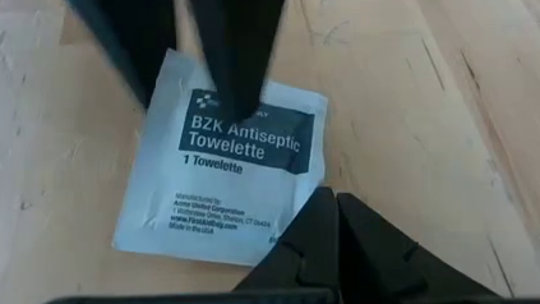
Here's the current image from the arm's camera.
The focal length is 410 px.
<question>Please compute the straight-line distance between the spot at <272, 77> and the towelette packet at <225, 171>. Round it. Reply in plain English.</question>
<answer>That's roughly 3 cm.</answer>
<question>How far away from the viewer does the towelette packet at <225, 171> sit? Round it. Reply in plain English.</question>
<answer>10 cm.</answer>
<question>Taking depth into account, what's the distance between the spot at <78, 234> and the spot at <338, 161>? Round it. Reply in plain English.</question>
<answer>approx 6 cm</answer>
